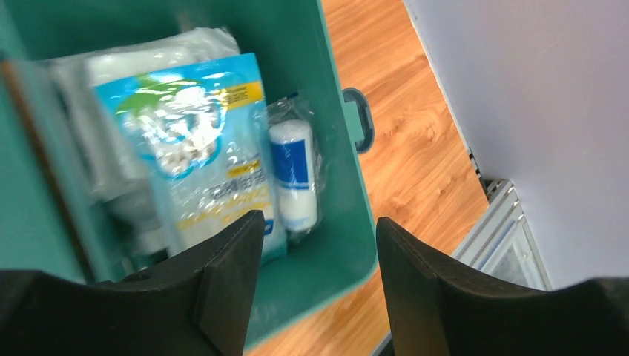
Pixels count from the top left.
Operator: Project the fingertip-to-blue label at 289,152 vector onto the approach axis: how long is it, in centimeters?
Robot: about 7.7 cm
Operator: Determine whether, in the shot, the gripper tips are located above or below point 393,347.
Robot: above
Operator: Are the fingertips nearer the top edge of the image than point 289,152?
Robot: no
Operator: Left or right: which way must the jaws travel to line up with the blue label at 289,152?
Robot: left
